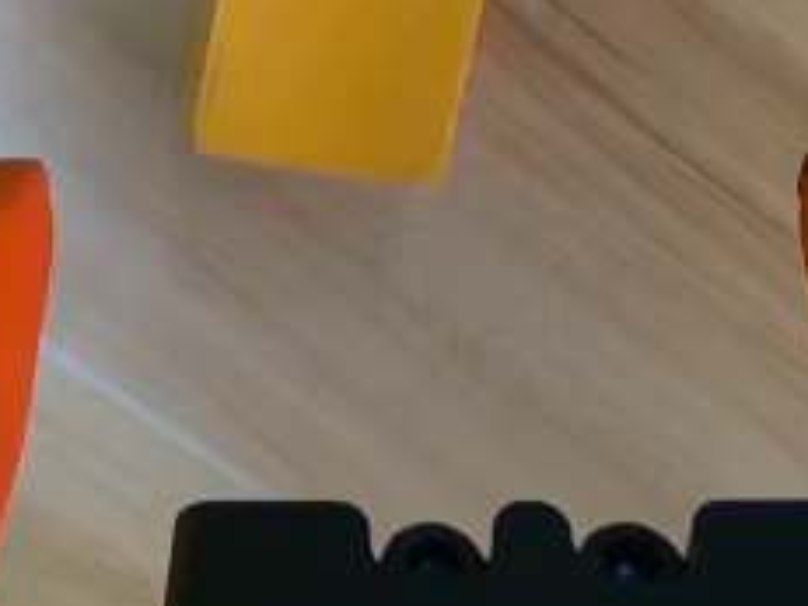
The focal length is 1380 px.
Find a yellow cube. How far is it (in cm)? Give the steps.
Pixel: (341, 29)
Edge pixels: (208, 8), (471, 65)
Apparent size = sqrt((471 - 208)^2 + (65 - 8)^2) = 269 px
Real size: about 3.9 cm
Depth = focal length * real size / apparent size = 1380 * 3.9 / 269 = 20.0 cm
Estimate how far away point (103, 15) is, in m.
0.232
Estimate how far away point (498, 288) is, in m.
0.254
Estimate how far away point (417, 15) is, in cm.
20.1
